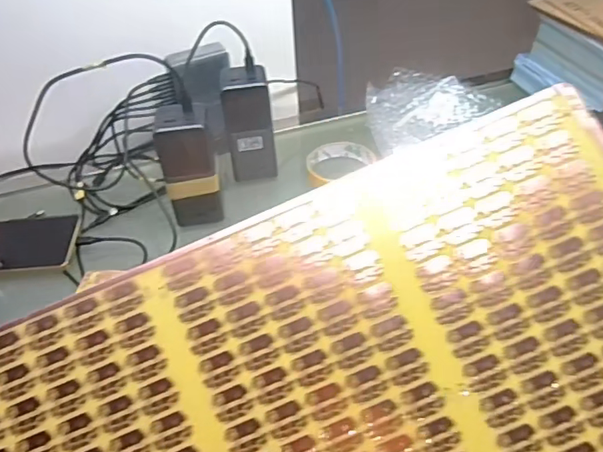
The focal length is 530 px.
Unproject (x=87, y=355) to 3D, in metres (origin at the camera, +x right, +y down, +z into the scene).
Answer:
(-0.106, 0.064, 0.262)

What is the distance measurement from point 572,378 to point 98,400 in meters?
0.225

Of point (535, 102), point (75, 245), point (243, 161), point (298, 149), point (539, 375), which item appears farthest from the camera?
point (298, 149)

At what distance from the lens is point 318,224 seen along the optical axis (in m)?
0.268

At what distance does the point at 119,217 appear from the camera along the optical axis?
0.636 meters

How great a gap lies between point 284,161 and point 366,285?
1.589ft

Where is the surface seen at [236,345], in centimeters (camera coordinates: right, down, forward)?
(-3.2, 5.8, 26.0)

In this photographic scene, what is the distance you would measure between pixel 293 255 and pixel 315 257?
0.011 meters

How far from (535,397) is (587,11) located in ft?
1.951

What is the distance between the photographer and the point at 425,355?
0.255 meters

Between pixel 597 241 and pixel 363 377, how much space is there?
13.2 centimetres

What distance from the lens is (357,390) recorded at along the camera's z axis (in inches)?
9.94

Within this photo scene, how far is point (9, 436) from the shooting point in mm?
255

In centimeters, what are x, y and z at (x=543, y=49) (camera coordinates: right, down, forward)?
(32.3, -23.6, 71.0)

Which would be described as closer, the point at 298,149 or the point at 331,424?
the point at 331,424

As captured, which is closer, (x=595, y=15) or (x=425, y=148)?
(x=425, y=148)

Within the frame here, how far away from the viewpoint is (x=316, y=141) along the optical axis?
2.365 ft

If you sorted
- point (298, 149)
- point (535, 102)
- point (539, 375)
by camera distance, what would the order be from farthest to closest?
point (298, 149), point (535, 102), point (539, 375)

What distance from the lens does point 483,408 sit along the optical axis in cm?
24.8

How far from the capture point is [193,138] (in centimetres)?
52.7

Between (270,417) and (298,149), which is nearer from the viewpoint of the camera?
(270,417)

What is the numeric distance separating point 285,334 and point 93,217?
1.376 feet

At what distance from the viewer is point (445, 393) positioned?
250 millimetres
